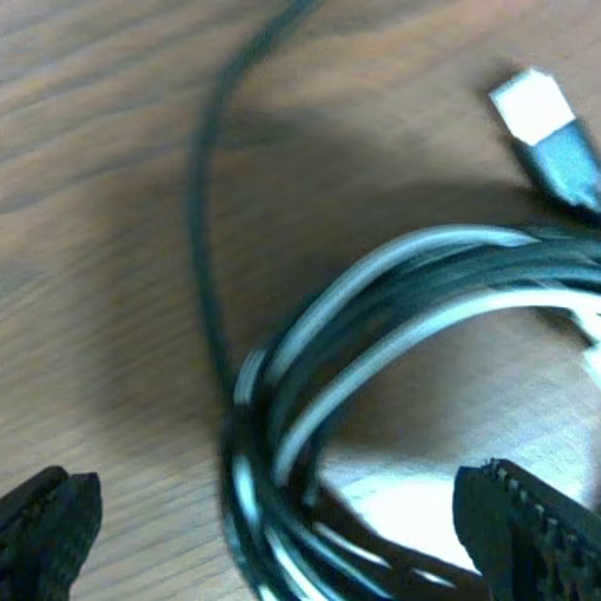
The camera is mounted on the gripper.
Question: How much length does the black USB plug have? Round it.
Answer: Around 4 centimetres.

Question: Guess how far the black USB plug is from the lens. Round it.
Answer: Around 13 centimetres.

